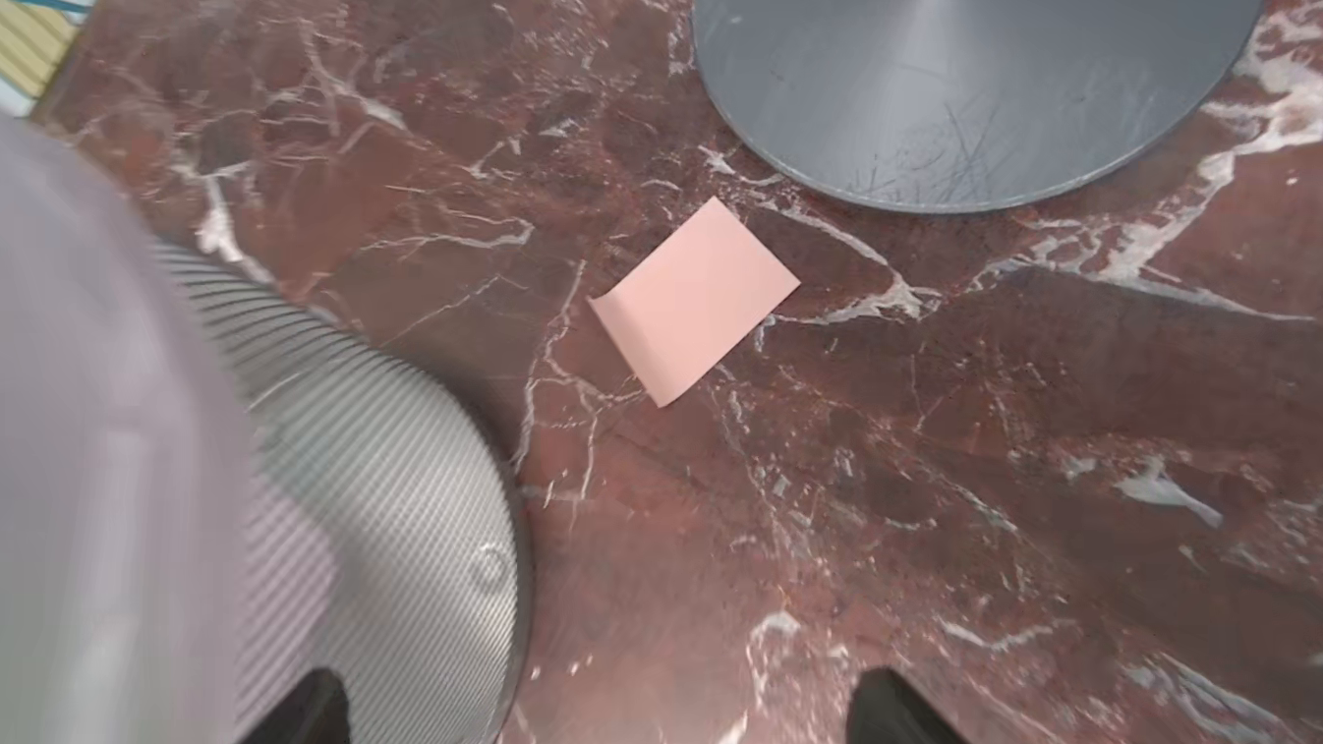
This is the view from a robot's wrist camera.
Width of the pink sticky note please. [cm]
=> Close to 6.9 cm.
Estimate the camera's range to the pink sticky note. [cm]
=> 26.7 cm, roughly.
